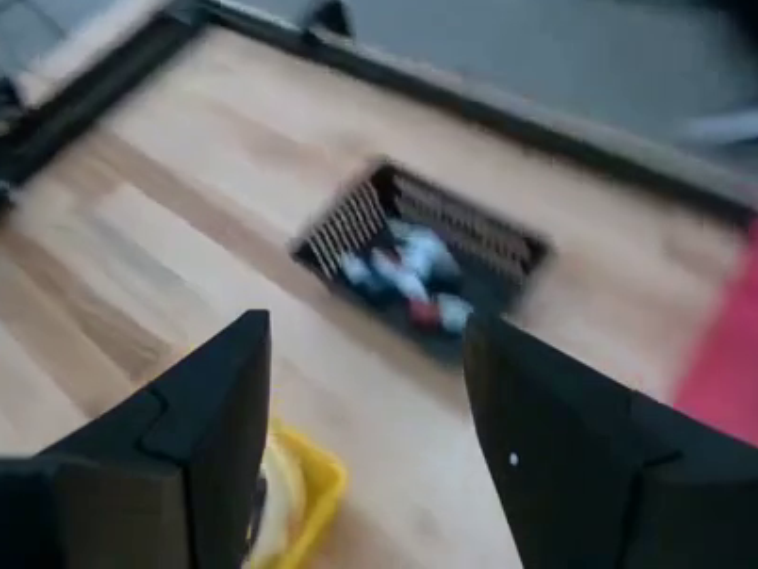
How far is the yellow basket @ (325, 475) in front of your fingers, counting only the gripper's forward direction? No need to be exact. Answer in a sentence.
Ignoring sideways offset, the yellow basket is ahead of the fingertips along the gripper's axis by 19 centimeters.
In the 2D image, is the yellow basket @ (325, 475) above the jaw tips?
No.
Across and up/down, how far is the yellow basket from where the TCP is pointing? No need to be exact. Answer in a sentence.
The gripper is lined up with the yellow basket once it moves 0 centimeters left and 20 centimeters down.
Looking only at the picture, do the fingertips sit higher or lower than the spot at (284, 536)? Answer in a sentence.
In the picture, the fingertips appear higher than the spot at (284, 536).
